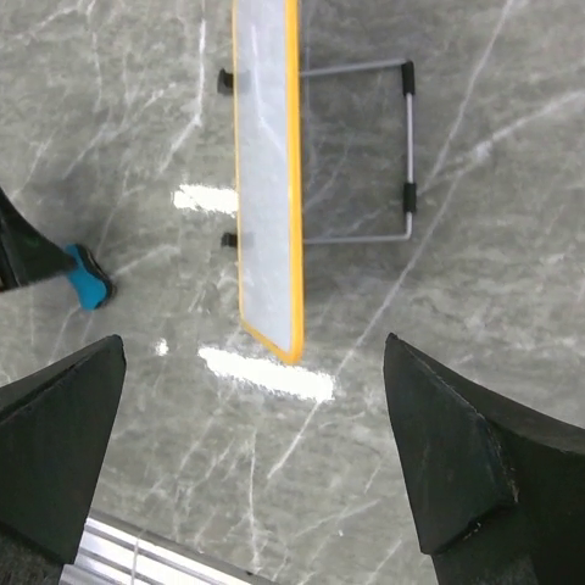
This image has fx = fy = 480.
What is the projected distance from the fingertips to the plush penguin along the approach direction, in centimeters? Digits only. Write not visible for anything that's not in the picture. not visible
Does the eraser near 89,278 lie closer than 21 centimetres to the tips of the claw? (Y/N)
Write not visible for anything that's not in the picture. N
